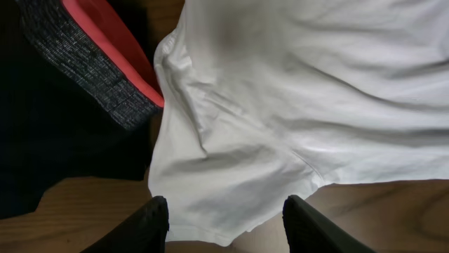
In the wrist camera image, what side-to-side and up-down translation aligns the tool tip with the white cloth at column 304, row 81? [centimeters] 8.0 centimetres to the right and 1.1 centimetres up.
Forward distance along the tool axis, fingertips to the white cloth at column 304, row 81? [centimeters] ~15.7 centimetres.
